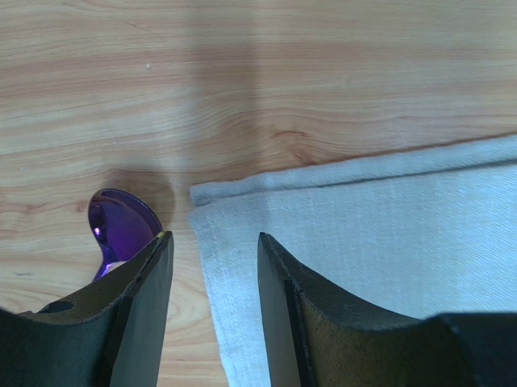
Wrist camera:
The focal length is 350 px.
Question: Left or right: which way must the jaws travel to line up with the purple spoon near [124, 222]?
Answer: Easy: left.

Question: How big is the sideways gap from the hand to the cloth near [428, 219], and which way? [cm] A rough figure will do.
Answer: 9 centimeters right.

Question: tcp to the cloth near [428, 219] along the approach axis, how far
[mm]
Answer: About 9 millimeters.

